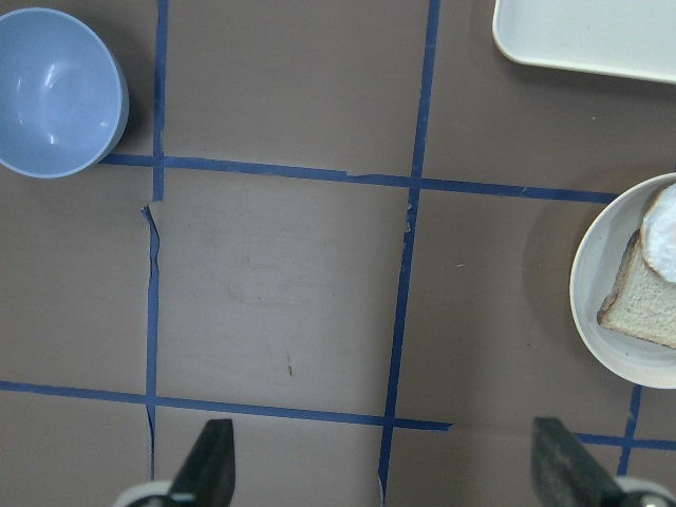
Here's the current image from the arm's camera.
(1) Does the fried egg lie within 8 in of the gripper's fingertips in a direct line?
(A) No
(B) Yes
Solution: (A)
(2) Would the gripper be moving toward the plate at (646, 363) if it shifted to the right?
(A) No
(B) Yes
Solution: (B)
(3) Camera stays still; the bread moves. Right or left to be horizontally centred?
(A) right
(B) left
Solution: (B)
